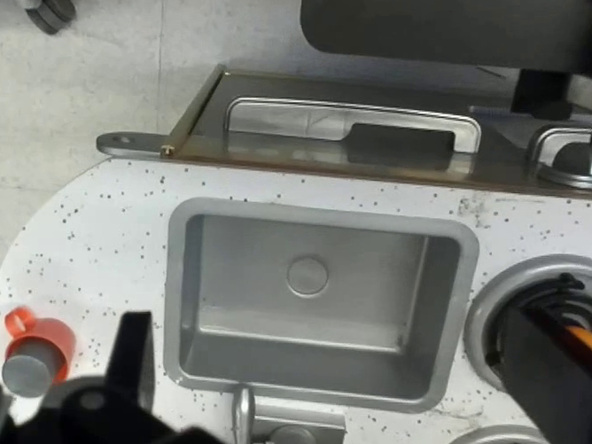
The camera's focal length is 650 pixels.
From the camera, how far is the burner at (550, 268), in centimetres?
The camera is 51.7 centimetres from the burner at (550, 268).
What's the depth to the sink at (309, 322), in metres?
Roughly 0.635 metres.
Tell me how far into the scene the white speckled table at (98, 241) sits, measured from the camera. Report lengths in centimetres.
55.2 centimetres.
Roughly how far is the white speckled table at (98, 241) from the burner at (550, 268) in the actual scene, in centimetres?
Somewhere around 36.8 centimetres.
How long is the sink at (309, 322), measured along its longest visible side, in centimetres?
That's around 25.5 centimetres.
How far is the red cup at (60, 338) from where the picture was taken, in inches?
22.3 inches or so.
